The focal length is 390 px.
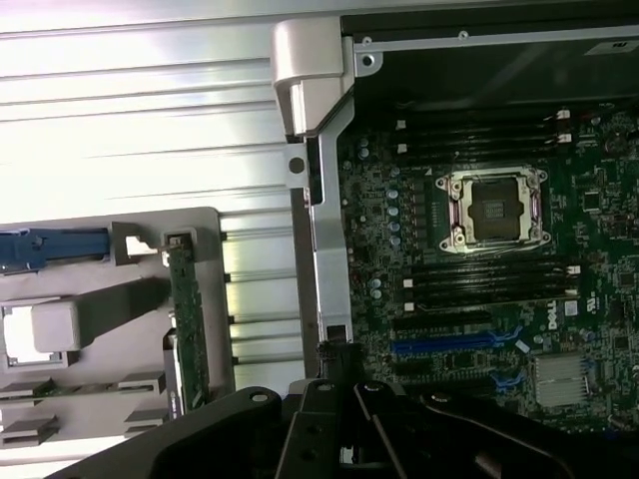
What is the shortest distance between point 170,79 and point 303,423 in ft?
1.197

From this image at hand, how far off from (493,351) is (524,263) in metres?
0.085

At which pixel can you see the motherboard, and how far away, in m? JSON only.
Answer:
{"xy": [479, 300], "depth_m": 0.353}

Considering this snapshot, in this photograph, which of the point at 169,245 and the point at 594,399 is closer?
the point at 169,245

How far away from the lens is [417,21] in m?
0.200

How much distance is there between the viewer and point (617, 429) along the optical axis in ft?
1.197

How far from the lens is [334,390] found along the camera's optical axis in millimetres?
109

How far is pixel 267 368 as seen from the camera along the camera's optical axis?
0.376m

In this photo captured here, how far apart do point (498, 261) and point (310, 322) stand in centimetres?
18.0

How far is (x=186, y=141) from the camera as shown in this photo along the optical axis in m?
0.368

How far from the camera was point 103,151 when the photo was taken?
368 mm

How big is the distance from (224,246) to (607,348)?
371mm

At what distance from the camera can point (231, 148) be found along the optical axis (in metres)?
0.368

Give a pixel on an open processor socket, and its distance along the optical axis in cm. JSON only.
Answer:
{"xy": [494, 209], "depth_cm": 35.3}

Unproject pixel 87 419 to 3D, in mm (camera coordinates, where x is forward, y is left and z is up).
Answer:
(369, 219, -166)

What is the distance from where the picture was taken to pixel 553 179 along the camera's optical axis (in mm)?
356

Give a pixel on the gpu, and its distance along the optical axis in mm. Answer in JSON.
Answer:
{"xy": [187, 330], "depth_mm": 308}

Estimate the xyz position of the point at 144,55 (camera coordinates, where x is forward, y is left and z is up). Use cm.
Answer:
(36.4, 16.3, 17.7)

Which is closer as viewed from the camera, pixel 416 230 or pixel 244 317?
pixel 416 230

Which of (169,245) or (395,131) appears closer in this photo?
(169,245)
